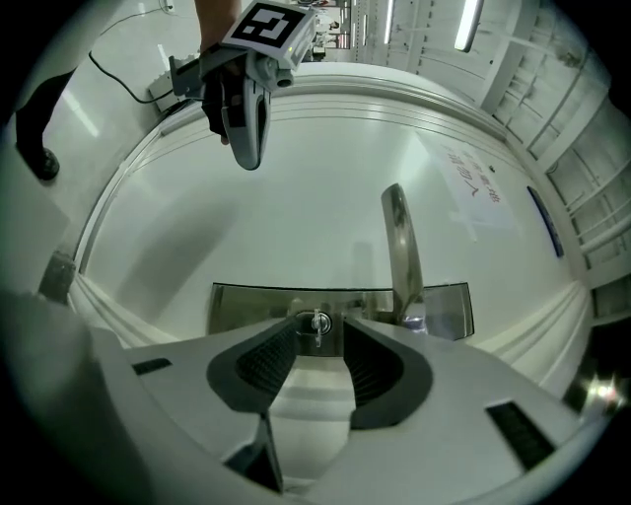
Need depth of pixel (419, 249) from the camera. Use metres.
Relative to the camera, pixel (419, 249) sits at a depth of 0.180 m.

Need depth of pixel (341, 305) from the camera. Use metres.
Relative to the camera, pixel (341, 305) sits at a depth of 0.151 m.

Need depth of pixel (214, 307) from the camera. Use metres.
Relative to the camera, pixel (214, 307) sits at a depth of 0.159 m.

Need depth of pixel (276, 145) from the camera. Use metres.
Relative to the camera, pixel (276, 145) sits at a depth of 0.278 m.

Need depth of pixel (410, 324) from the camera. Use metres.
Relative to the camera, pixel (410, 324) sits at a depth of 0.096 m.

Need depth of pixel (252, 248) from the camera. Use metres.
Relative to the camera, pixel (252, 248) sits at a depth of 0.190 m.

